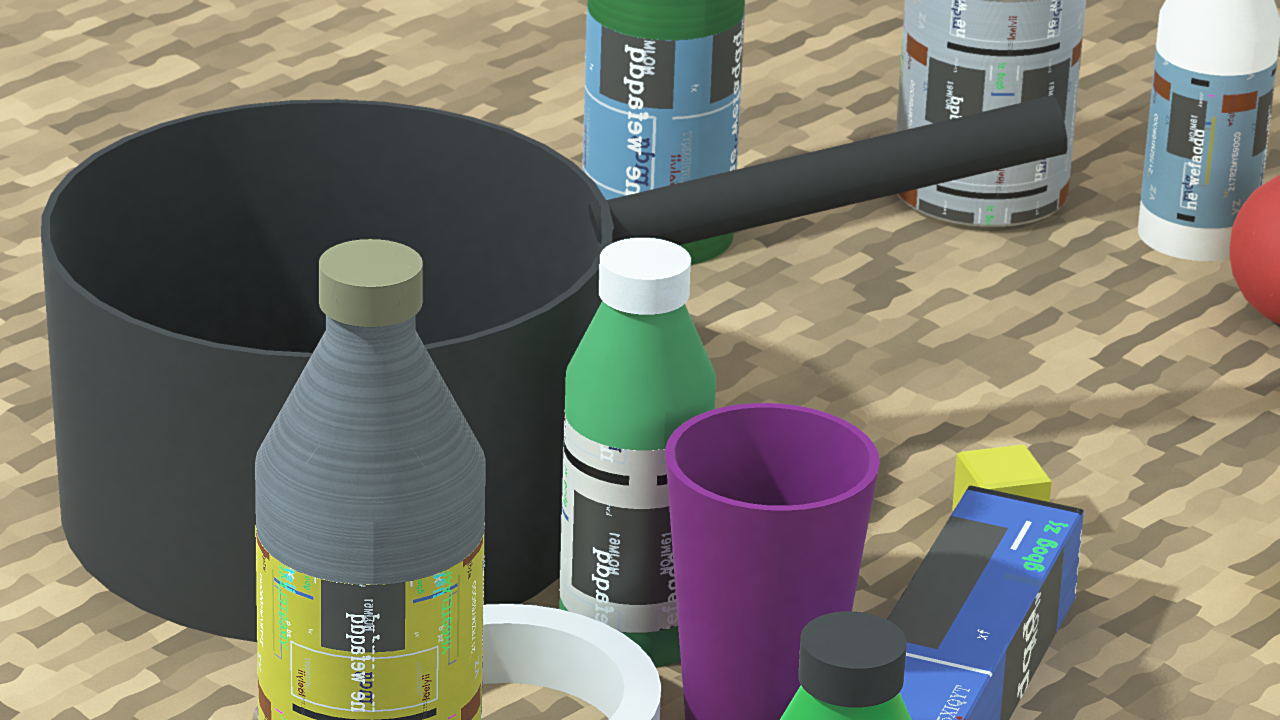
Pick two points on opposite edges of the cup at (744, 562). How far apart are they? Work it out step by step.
Actual span ≈ 6.1 cm
Edge pixels: (674, 568), (862, 554)
Span in the image = √((862 − 674)² + (568 − 554)²) = 189 px
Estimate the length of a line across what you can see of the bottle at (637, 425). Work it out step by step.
Actual span ≈ 13.8 cm
Edge pixels: (625, 634), (649, 238)
Span in the image = √((649 − 625)² + (634 − 238)²) = 397 px
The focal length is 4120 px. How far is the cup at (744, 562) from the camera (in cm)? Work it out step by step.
Depth = focal length × actual span ÷ span in the image = 4120 × 6.1 ÷ 189 = 133.0 cm
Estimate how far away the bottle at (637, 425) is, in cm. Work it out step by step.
Depth = focal length × actual span ÷ span in the image = 4120 × 13.8 ÷ 397 = 143.2 cm
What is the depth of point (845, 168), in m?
1.467
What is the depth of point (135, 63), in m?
1.828
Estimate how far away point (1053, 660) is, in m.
1.423
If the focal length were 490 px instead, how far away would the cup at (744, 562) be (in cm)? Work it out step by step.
Depth = focal length × actual span ÷ span in the image = 490 × 6.1 ÷ 189 = 15.8 cm
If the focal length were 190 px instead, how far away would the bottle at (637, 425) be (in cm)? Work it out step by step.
Depth = focal length × actual span ÷ span in the image = 190 × 13.8 ÷ 397 = 6.6 cm
